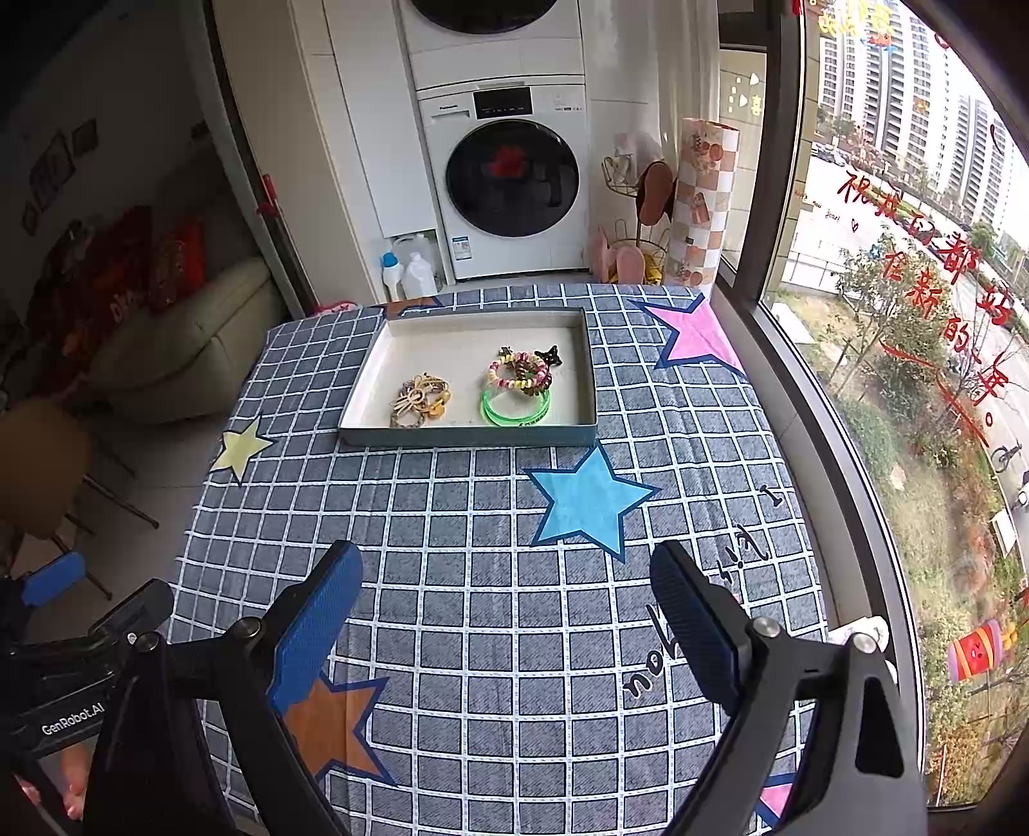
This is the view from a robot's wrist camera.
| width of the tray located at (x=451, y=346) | 303 millimetres |
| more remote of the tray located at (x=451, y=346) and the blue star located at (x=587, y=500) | The tray |
